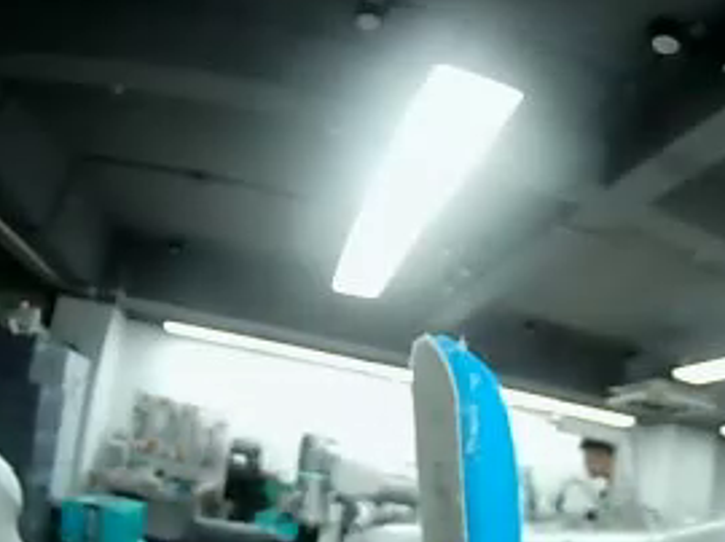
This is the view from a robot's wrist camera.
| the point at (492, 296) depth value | 13 feet |
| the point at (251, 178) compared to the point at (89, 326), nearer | the point at (251, 178) |
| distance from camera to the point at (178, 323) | 18 feet |
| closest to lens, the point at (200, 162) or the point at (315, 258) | the point at (200, 162) |
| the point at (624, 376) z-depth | 16 feet |
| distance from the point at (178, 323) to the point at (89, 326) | 3 feet |
